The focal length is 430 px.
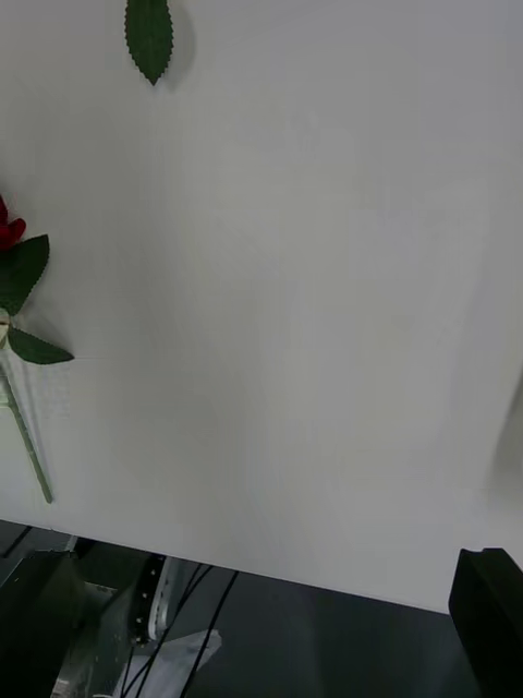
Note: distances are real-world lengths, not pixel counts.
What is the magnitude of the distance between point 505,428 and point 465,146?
0.199m

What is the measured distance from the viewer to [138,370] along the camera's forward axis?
0.359 metres

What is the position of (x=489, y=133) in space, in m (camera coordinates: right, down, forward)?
(0.131, -0.121, 0.237)

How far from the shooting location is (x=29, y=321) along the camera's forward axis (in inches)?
14.19

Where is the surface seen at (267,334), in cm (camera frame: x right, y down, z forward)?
(0.9, -1.2, 32.0)

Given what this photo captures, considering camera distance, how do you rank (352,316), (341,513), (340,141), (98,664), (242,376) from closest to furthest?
(340,141), (352,316), (242,376), (341,513), (98,664)

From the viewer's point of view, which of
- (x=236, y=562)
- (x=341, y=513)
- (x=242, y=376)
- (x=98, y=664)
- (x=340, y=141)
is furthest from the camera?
(x=98, y=664)

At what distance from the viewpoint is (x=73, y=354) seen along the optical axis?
367 millimetres

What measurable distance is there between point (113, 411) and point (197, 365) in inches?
3.96

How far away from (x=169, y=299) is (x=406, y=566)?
12.89 inches

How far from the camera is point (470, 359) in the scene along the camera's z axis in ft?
0.974

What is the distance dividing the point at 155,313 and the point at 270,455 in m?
0.155

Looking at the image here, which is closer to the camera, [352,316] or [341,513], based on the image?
[352,316]

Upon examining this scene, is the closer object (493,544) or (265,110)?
(265,110)

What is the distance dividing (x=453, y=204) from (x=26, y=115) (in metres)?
0.283

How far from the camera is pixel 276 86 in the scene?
248 mm

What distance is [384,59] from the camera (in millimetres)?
231

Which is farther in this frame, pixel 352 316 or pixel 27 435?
pixel 27 435

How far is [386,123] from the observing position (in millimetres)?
245

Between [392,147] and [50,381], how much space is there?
33.3cm

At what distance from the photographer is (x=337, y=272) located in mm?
289

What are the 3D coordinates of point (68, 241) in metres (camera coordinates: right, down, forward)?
(-0.141, -0.082, 0.320)

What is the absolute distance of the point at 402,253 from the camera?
0.901 feet
